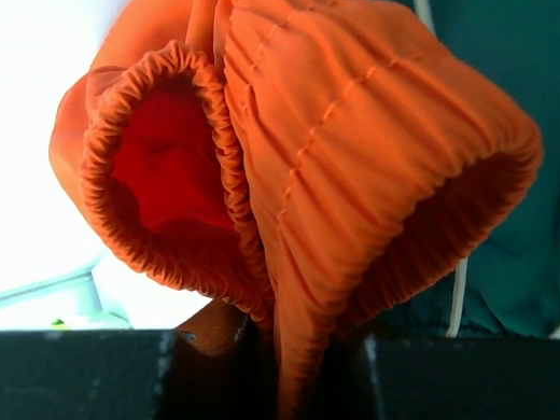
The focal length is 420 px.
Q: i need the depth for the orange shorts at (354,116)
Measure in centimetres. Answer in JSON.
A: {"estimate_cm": 7.4}
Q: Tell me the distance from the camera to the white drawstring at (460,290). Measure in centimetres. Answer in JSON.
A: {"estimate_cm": 22.6}
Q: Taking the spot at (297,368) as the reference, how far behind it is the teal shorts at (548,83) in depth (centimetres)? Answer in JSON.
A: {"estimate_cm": 10.4}
